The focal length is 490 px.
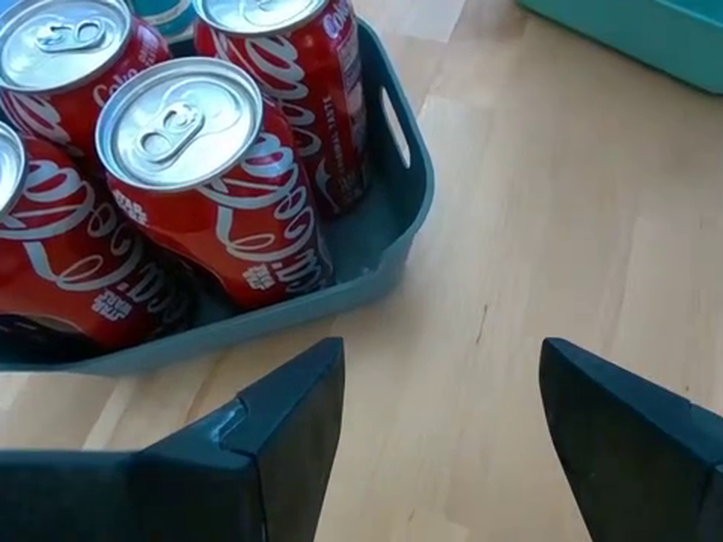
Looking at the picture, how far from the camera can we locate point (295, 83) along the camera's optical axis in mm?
189

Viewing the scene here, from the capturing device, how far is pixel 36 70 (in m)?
0.176

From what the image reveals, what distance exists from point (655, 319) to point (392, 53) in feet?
0.777

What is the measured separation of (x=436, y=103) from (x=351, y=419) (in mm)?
203

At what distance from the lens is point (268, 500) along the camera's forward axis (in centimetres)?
6.4

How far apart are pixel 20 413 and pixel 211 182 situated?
0.625 feet

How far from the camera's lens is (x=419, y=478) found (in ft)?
0.730

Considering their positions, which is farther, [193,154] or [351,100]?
[351,100]

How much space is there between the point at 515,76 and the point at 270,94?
0.196 m

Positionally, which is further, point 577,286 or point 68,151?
point 577,286

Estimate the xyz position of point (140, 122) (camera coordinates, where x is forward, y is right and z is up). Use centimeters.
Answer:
(16.2, -7.2, 4.8)

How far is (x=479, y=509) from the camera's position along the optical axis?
0.704ft

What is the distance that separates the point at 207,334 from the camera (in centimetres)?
21.6

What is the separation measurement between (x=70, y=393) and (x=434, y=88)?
27.8cm

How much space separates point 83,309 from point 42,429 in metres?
0.103

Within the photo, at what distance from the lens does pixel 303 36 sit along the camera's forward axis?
179 mm

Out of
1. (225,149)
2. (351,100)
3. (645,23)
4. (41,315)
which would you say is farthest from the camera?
(645,23)

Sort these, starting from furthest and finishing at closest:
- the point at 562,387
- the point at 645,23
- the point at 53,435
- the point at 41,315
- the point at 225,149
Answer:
1. the point at 645,23
2. the point at 53,435
3. the point at 41,315
4. the point at 225,149
5. the point at 562,387

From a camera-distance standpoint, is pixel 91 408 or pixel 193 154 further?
pixel 91 408

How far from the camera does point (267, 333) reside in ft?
0.827

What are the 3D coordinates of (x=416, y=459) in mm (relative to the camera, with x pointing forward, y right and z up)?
(226, 26, -88)

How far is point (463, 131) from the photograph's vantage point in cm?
30.2

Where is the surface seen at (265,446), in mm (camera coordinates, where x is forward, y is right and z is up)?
(63, -12, -22)
